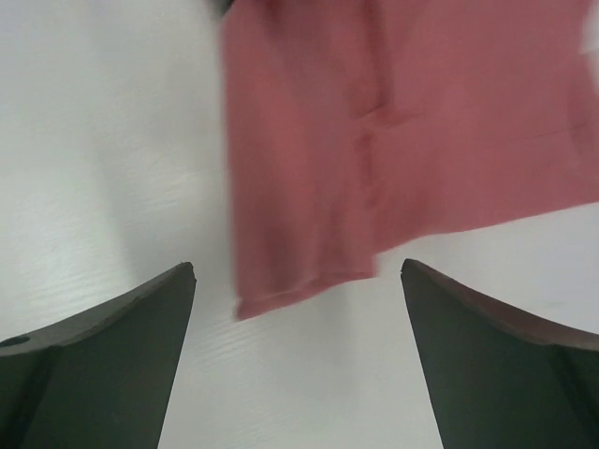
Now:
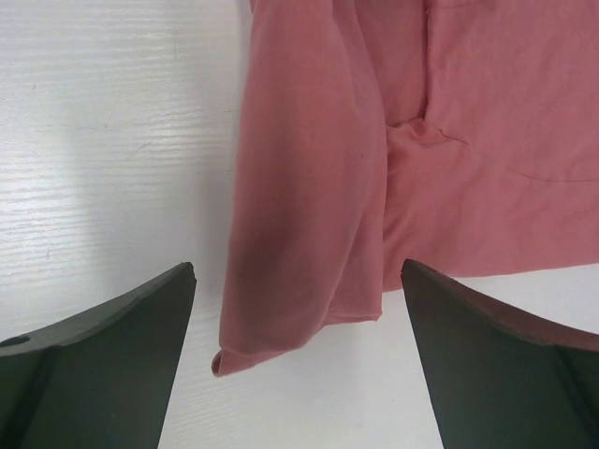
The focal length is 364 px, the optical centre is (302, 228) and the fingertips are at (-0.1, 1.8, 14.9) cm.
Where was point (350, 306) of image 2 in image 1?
[345, 265]
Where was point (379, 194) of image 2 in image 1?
[358, 173]
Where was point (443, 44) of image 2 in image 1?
[394, 42]
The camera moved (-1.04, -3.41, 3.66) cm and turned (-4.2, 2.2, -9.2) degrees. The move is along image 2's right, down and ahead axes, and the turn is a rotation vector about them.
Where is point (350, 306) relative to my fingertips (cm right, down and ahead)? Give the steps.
Same point in image 1: (345, 265)
Lens distortion: small
With the camera's turn undone = (345, 265) rotated by (4.2, -2.2, 9.2) degrees = (326, 243)
Shift in y = 243 − 306 = -63 px
Pixels from centre = 243 − 228 = 15 px
Depth = (focal length × move down − pixels from centre × move ahead) ÷ shift = (364 × (-3.41) − 15 × 3.66) ÷ (-63) = (-1241.24 − 54.9) ÷ (-63) = -1296.14 ÷ (-63) = 20.6 cm
Right of the camera = (x − centre x) × depth ÷ focal length = (350 − 302) × 20.6 ÷ 364 = 2.7 cm
Down from the camera = (y − centre y) × depth ÷ focal length = (306 − 228) × 20.6 ÷ 364 = 4.4 cm
Offset = (right, down, depth) − fingertips = (2.7, 4.4, 20.6) − (-0.1, 1.8, 14.9) = (2.8, 2.6, 5.7) cm
Between the fingers? no
